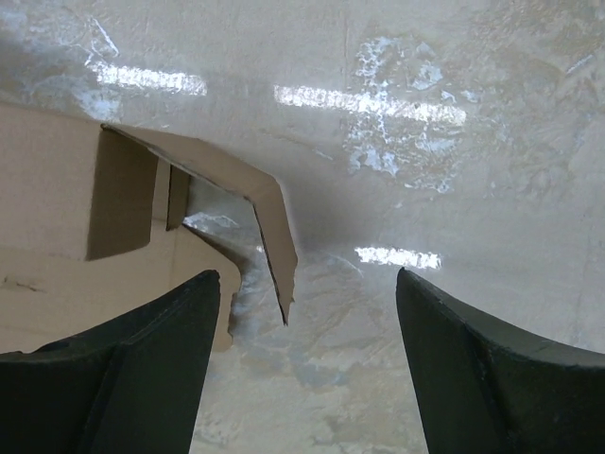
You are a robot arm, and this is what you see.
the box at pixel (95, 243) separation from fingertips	79 mm
